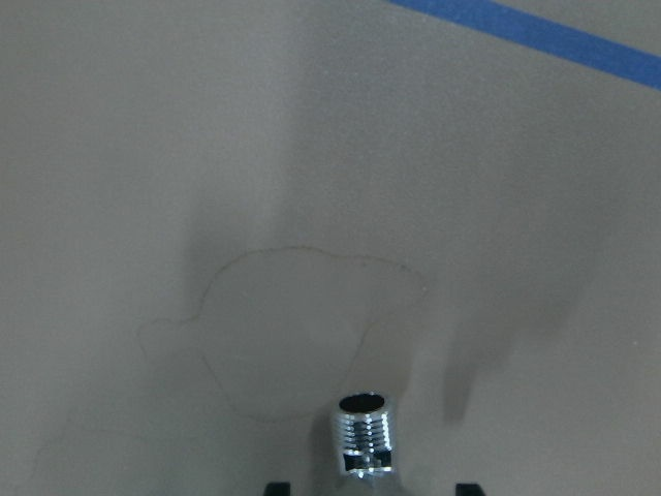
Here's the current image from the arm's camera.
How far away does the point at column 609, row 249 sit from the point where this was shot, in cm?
17.0

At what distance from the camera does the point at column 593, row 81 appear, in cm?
16.2

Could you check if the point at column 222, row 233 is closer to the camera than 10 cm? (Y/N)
N

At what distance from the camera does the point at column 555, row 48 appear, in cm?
16.1

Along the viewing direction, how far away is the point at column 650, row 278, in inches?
6.8

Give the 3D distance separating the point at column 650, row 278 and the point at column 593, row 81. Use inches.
2.9

